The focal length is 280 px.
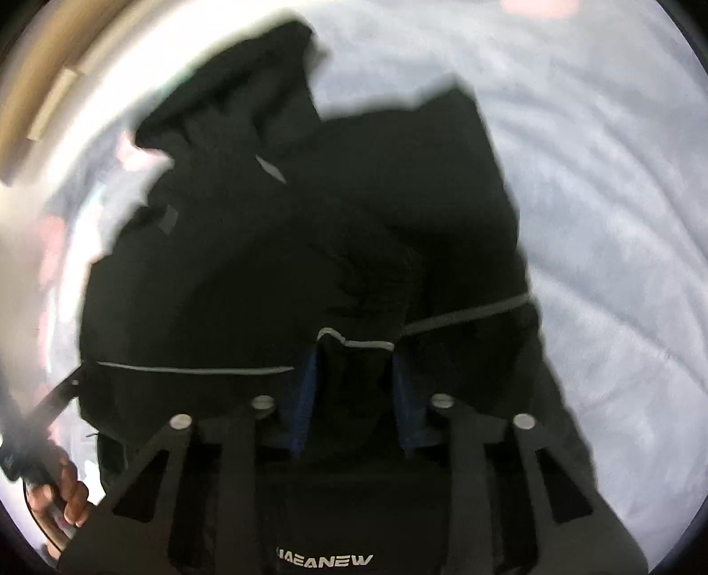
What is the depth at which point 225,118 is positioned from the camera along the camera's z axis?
237mm

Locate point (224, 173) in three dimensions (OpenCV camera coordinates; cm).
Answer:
(-11.6, -10.1, 21.2)

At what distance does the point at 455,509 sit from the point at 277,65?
37.5cm

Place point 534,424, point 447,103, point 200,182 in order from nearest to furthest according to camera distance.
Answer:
point 534,424, point 447,103, point 200,182

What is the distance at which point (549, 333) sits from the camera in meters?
0.128

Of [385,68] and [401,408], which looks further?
[385,68]

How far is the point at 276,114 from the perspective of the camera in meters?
0.220

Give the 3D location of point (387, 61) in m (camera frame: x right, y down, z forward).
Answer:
(0.041, -0.268, 0.243)

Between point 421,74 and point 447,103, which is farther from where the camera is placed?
point 421,74

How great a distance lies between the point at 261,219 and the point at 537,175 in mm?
202

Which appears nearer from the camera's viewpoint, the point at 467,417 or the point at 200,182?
the point at 467,417

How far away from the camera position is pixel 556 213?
145mm

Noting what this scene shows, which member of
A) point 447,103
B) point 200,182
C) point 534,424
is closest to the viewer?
point 534,424

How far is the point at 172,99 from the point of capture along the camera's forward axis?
24.3 cm

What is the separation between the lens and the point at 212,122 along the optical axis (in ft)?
0.796

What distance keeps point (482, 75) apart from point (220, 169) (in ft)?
0.920

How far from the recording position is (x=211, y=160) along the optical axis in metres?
0.223

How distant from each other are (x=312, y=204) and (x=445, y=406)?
0.458ft

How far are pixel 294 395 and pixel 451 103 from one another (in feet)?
0.657

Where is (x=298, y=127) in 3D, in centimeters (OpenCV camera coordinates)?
(-4.8, -13.9, 20.7)

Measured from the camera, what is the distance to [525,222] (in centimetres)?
15.1

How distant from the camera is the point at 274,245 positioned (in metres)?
0.169

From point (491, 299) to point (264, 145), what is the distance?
0.215m
